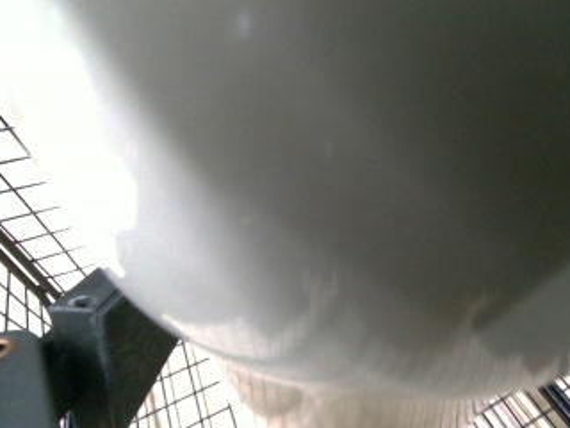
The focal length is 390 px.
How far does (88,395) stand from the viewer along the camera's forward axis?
70 millimetres

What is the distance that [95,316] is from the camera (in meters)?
0.066

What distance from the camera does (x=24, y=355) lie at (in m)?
0.061

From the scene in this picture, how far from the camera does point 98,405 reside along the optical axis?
0.070m

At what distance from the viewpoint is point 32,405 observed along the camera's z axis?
5.3 centimetres

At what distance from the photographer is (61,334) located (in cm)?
6.8

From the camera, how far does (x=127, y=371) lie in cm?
7.2

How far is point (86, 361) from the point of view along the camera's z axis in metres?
0.068
